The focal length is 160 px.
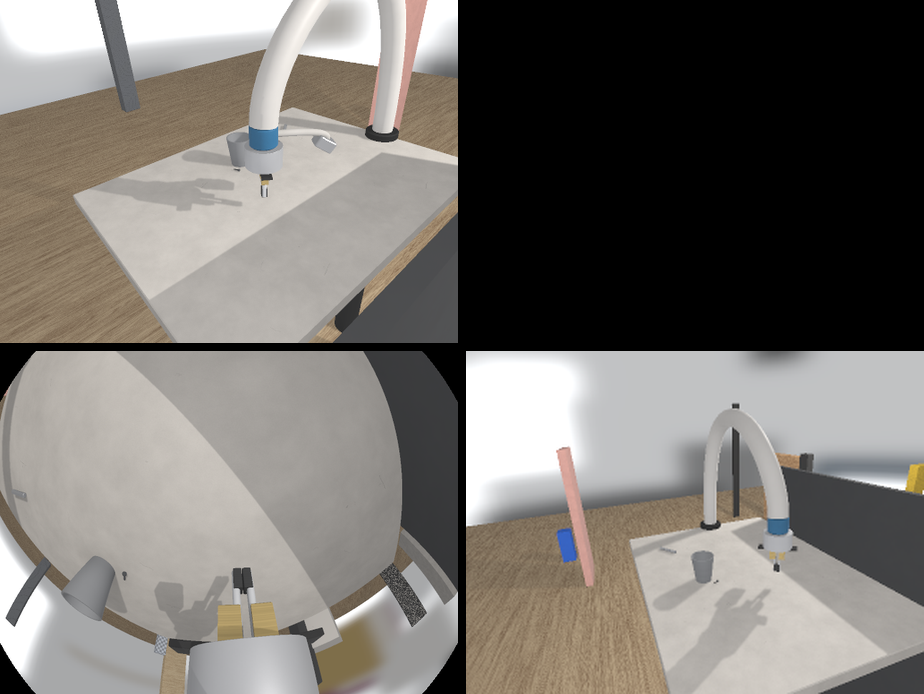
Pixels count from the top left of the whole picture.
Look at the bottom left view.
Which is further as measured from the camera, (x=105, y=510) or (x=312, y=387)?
(x=105, y=510)

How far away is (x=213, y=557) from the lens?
7.00 inches

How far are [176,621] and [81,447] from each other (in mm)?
334

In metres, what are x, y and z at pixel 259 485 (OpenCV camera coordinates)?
(0.026, -0.032, 0.135)

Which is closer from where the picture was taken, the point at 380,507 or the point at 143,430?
the point at 143,430

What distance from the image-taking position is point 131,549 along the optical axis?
168mm

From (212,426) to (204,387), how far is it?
3.3cm

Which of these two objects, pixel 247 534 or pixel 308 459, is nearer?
pixel 308 459

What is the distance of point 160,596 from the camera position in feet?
0.73

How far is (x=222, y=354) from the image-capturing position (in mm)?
74

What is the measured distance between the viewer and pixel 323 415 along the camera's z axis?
10.0cm

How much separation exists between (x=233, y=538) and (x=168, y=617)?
0.24m

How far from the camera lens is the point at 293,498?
14.2cm

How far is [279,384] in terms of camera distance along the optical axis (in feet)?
0.29

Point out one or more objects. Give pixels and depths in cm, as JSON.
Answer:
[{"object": "cup", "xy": [90, 588], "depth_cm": 13.3}]

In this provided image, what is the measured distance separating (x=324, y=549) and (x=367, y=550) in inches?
4.11

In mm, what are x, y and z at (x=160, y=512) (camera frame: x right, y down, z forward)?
(-65, -9, 145)

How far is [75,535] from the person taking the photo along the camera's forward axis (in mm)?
155
